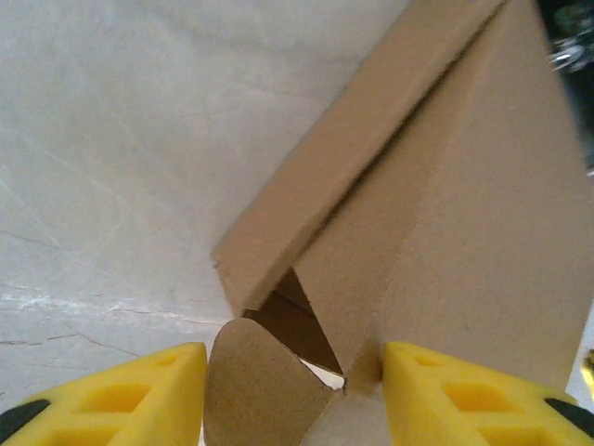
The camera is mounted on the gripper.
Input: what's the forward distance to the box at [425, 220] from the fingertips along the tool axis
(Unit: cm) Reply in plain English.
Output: About 2.6 centimeters.
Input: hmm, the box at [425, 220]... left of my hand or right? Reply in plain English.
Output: Right, as far as I can tell.
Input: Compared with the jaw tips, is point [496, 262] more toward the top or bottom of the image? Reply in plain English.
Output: Point [496, 262] is closer to the top edge than the jaw tips.
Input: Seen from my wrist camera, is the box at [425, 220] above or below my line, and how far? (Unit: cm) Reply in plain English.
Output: 2.8 centimeters up in the wrist view.
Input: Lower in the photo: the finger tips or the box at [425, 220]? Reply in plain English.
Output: In the photo, the finger tips appear lower than the box at [425, 220].
